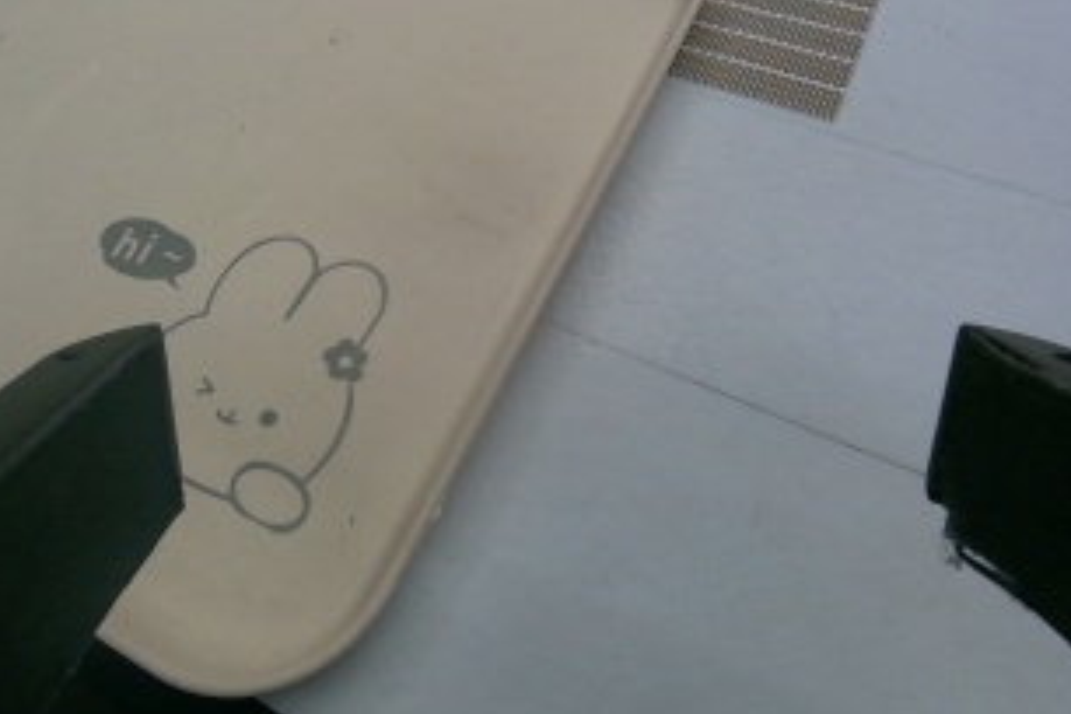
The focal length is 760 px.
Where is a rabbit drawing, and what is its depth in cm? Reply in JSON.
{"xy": [274, 393], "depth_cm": 19.4}
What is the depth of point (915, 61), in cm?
23.4
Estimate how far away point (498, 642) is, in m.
0.162
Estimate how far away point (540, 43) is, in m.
0.247
